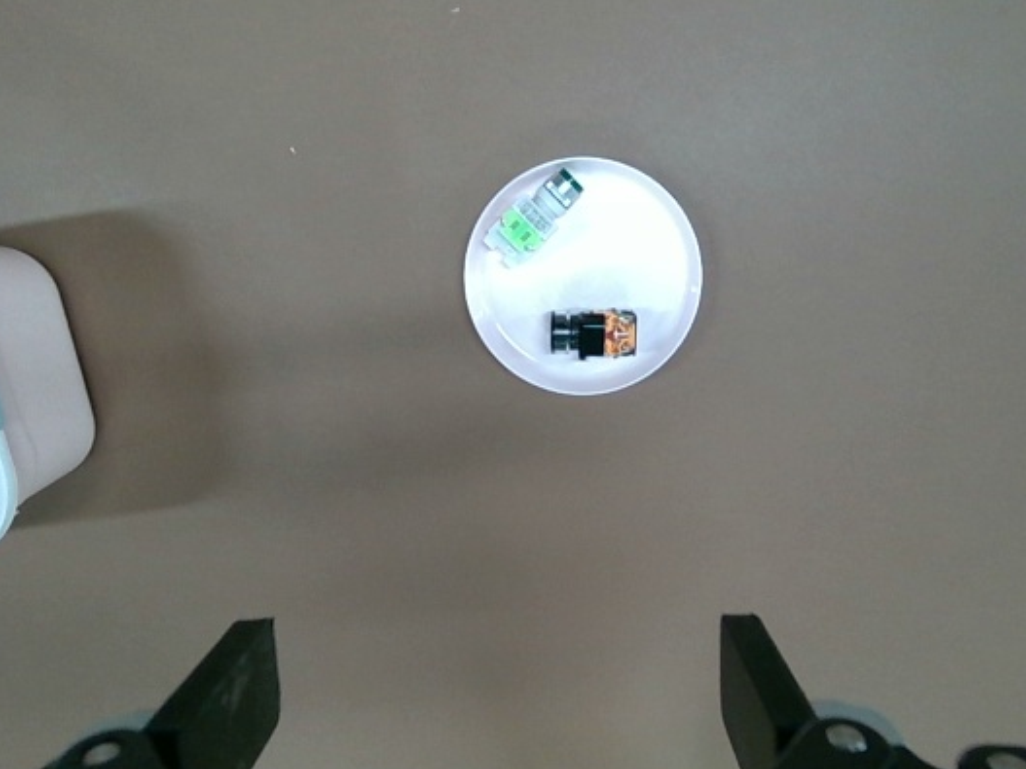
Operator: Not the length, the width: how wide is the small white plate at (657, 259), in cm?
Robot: 18.7 cm
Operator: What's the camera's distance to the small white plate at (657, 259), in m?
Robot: 0.593 m
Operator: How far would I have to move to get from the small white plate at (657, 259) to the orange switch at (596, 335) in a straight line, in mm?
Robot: 77 mm
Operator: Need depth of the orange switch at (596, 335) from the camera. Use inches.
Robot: 23.2 in
